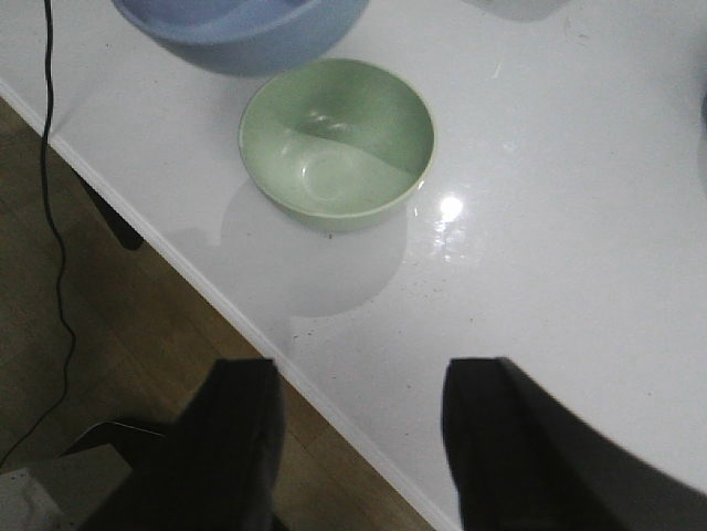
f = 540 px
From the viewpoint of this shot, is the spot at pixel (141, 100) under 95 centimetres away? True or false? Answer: true
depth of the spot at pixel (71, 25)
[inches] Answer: approx. 19.1 inches
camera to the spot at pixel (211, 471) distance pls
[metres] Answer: approx. 0.074 metres
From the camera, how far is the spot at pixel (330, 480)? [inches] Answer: approx. 41.2 inches
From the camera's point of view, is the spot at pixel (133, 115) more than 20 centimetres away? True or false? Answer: true
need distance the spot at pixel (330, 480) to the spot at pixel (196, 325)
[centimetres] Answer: approx. 41.9 centimetres
